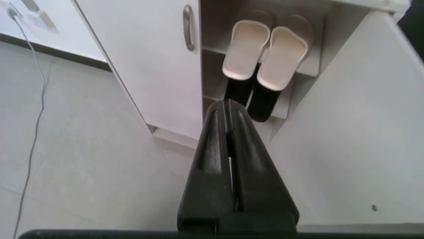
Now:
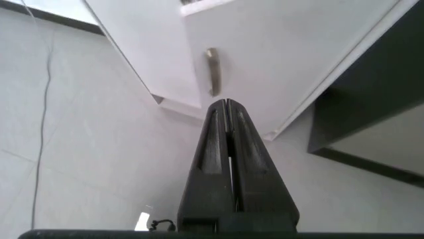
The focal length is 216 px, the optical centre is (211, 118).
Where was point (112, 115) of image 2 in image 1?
[105, 144]
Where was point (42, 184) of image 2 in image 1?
[24, 218]
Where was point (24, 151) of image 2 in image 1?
[8, 182]
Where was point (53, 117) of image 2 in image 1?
[44, 146]
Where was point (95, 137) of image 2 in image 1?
[86, 166]
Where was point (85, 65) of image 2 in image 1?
[81, 96]
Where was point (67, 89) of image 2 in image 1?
[61, 119]
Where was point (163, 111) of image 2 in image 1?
[156, 142]
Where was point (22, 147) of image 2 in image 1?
[7, 178]
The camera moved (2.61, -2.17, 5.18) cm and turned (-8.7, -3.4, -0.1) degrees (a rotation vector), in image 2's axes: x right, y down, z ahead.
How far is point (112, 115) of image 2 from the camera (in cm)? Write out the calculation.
Same point in image 1: (105, 144)
Lens distortion: small
Corrected for the turn = (105, 144) rotated by (8.7, 3.4, 0.1) degrees = (121, 111)
Disparity in x = 121 − 112 = 9 px, too small to triangulate
Depth by eye ≈ 119.3 cm
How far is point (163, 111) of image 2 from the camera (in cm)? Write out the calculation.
Same point in image 1: (156, 142)
Lens distortion: small
Corrected for the turn = (156, 142) rotated by (8.7, 3.4, 0.1) degrees = (170, 109)
Disparity in x = 170 − 163 = 7 px, too small to triangulate
Depth by eye ≈ 116.5 cm
